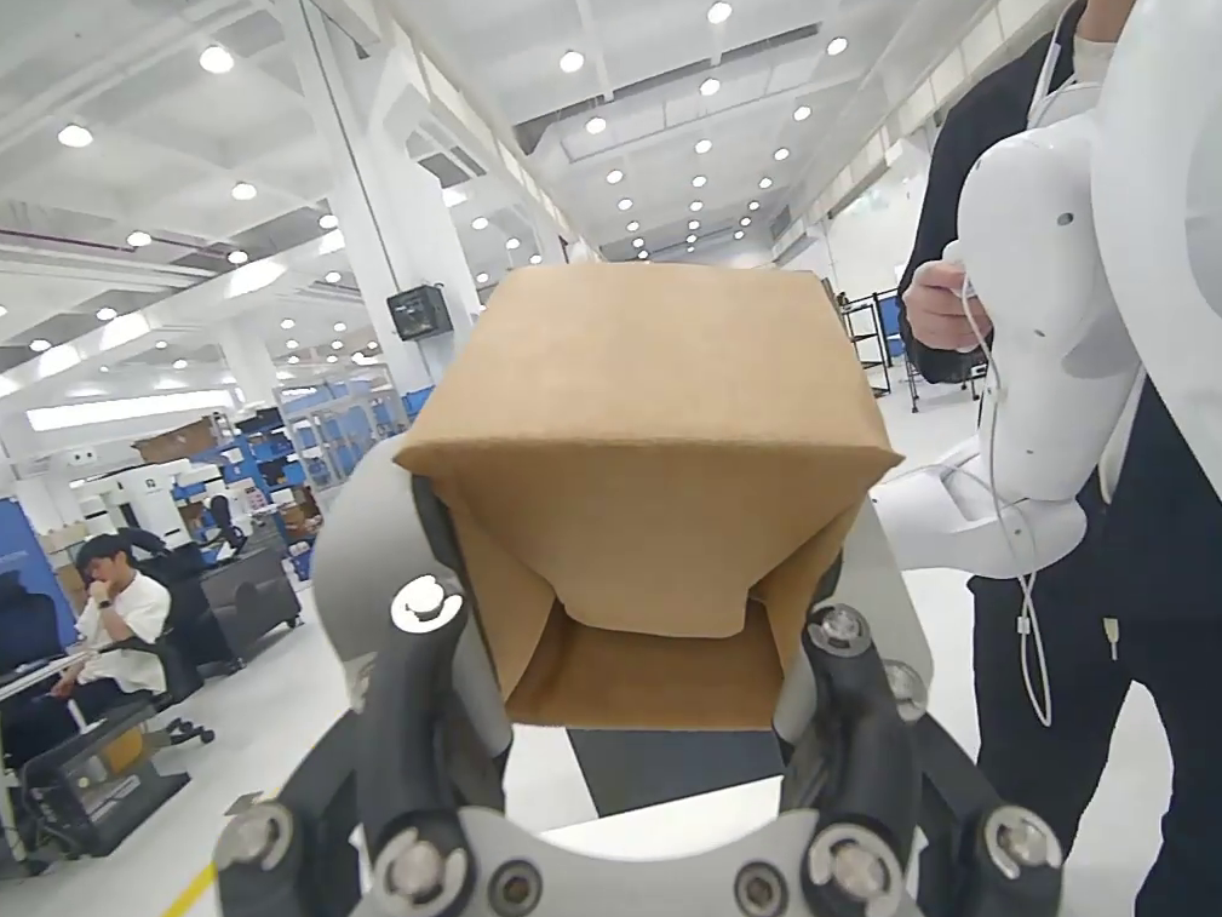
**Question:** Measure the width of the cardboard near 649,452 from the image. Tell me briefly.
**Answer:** The width of the cardboard near 649,452 is 7.5 cm.

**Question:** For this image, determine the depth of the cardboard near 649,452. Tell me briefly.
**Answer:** The depth of the cardboard near 649,452 is 9.4 cm.

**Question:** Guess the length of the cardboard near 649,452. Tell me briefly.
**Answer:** At its longest, the cardboard near 649,452 measures roughly 10.5 cm.

